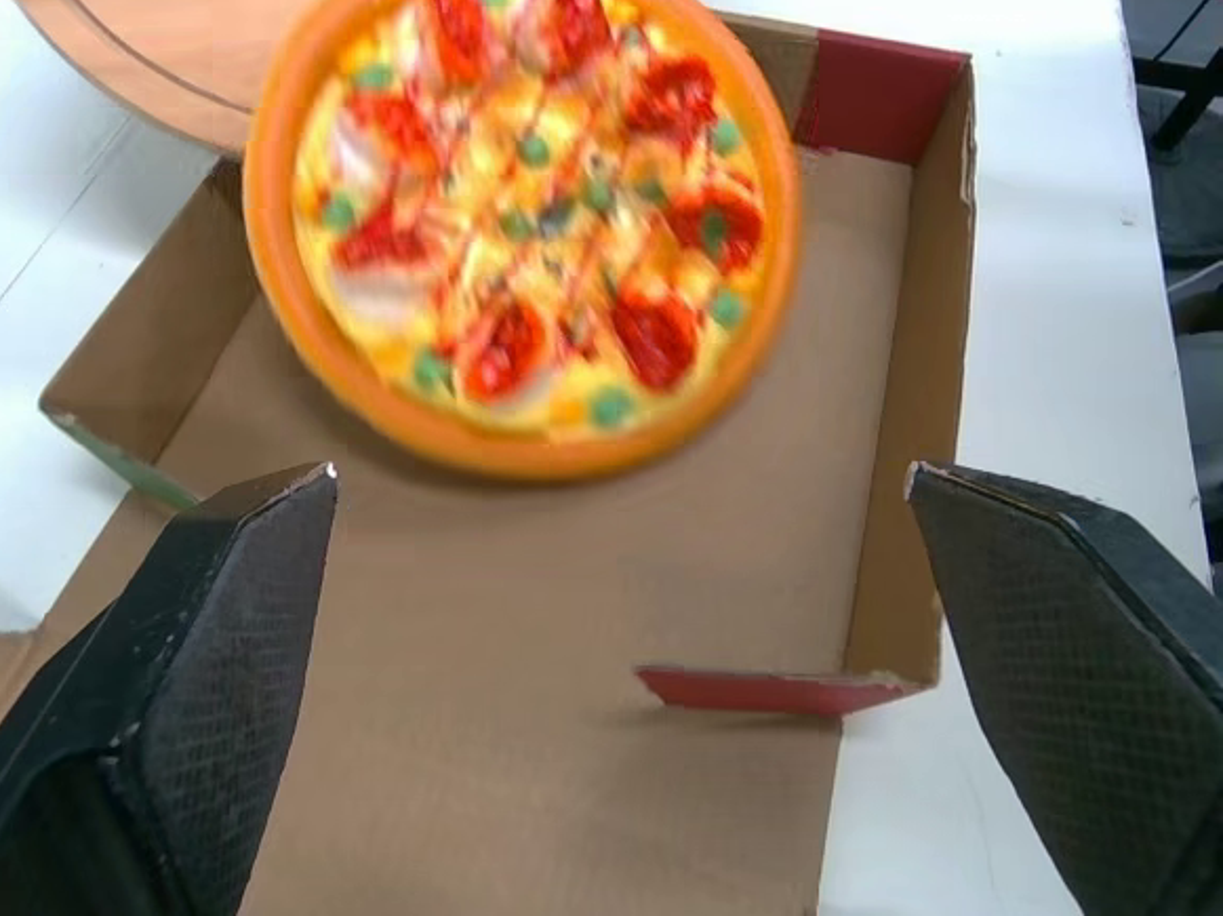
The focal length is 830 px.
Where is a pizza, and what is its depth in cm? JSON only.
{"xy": [523, 203], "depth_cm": 25.1}
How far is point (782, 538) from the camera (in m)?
0.246
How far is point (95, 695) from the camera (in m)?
0.058
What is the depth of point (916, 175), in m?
0.304
